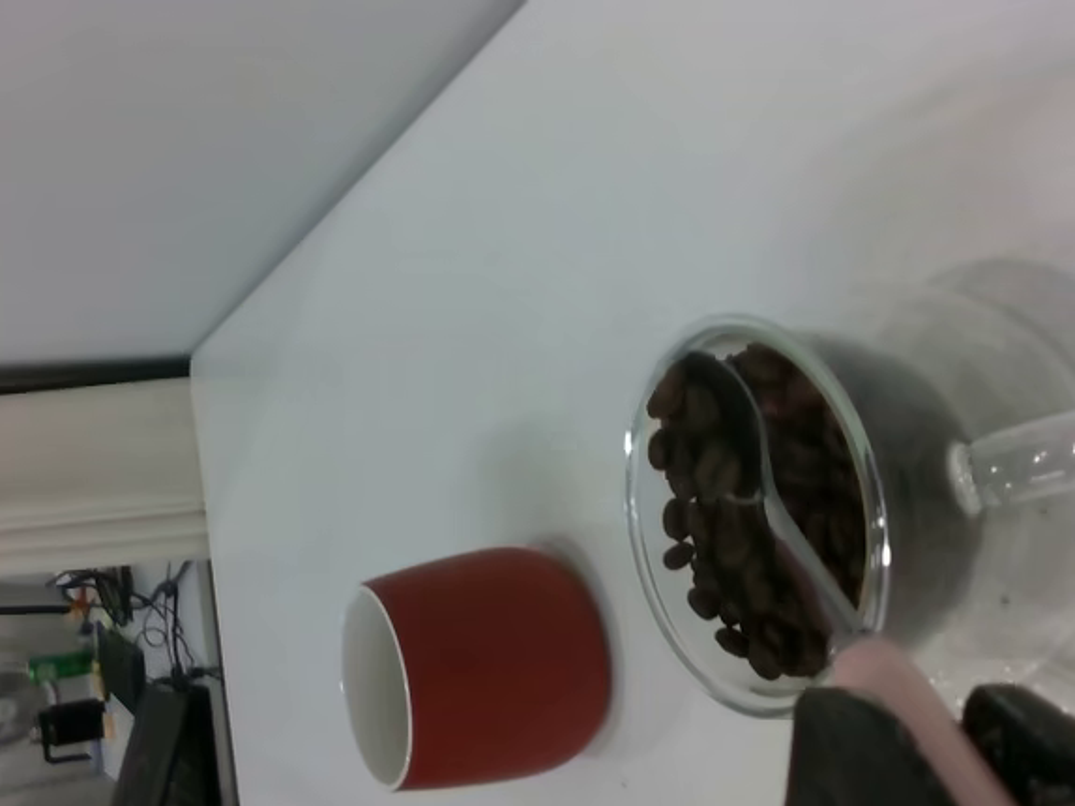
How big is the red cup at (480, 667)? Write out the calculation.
True size ~ 11.3 cm
Opposite edges: (345, 694), (604, 643)
Size in the image = sqrt((604 - 345)**2 + (694 - 643)**2) = 264 px
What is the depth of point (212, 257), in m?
0.813
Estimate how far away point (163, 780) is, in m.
1.584
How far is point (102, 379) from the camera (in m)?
1.140
